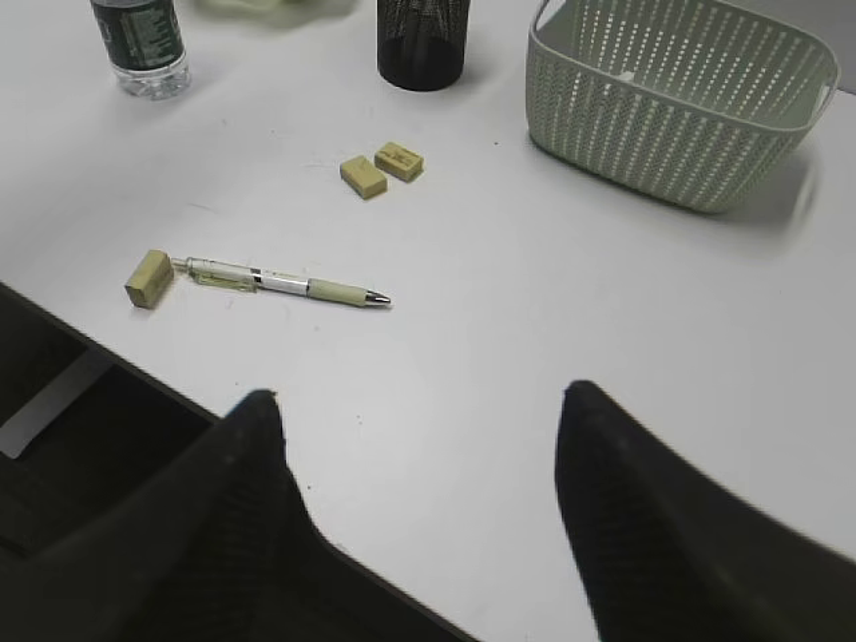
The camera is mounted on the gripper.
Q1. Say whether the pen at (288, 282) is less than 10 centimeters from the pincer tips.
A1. no

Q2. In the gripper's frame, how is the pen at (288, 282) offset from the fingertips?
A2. 8.4 centimeters to the left; 9.6 centimeters down; 29.6 centimeters forward

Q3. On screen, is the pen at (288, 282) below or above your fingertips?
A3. above

